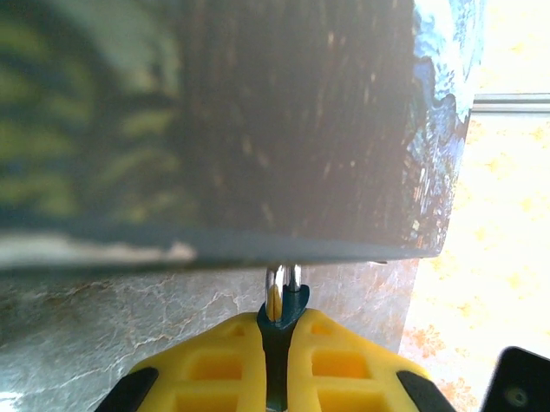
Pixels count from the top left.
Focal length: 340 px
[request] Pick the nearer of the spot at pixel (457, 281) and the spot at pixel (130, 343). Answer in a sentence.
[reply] Depth-wise, of the spot at pixel (457, 281) and the spot at pixel (130, 343), the nearer is the spot at pixel (130, 343).
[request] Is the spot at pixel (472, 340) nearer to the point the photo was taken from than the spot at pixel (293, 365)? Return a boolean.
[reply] false
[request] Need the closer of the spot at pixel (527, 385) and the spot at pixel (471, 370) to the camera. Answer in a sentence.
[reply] Of the spot at pixel (527, 385) and the spot at pixel (471, 370), the camera is closer to the spot at pixel (527, 385).
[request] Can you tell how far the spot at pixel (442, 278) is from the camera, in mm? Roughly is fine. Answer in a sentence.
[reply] The distance between the camera and the spot at pixel (442, 278) comes out to 642 mm.
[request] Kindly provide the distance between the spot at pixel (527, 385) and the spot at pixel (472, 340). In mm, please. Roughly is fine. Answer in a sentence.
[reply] The spot at pixel (527, 385) and the spot at pixel (472, 340) sit about 509 mm from each other.
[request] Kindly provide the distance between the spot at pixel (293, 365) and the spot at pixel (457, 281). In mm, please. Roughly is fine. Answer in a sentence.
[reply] The vector from the spot at pixel (293, 365) to the spot at pixel (457, 281) has a length of 665 mm.
